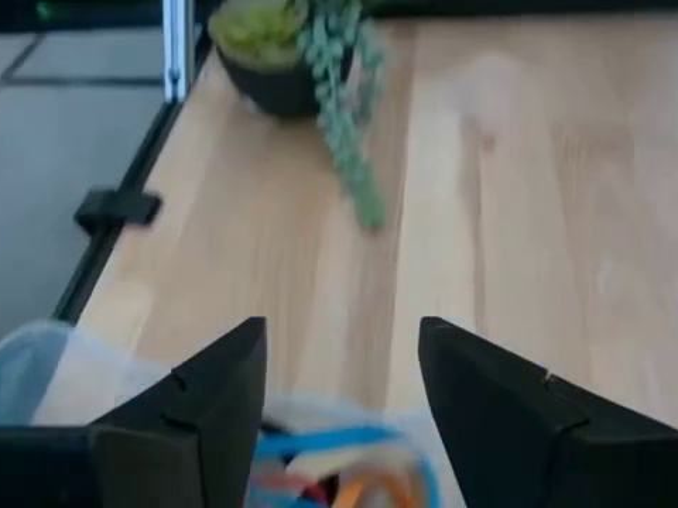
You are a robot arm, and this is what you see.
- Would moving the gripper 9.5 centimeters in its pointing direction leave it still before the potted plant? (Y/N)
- Y
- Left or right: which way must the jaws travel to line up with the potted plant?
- left
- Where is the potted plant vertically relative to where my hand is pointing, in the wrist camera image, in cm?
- up: 8.1 centimeters
